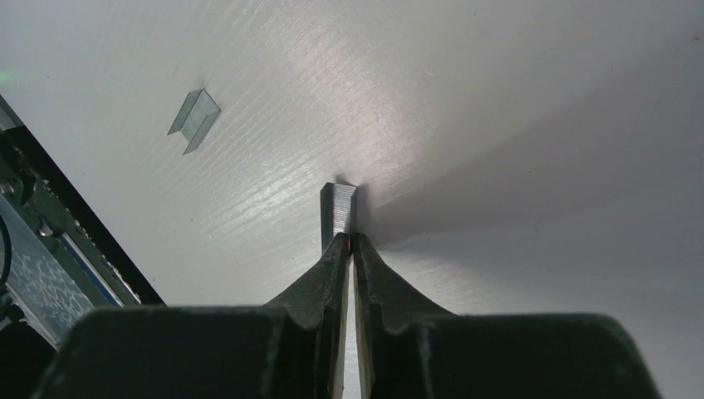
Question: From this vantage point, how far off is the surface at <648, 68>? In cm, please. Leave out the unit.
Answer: 8.0

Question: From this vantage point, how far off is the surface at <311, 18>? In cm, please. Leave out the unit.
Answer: 11.6

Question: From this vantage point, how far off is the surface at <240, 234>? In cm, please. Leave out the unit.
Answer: 19.3

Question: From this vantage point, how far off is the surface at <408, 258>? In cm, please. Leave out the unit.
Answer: 14.1

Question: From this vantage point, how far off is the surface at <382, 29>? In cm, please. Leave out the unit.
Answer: 10.6

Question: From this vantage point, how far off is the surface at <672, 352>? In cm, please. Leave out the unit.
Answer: 10.6

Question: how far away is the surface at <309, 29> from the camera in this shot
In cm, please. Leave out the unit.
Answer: 11.8

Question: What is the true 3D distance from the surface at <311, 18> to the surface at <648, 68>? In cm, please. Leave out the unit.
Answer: 9.3

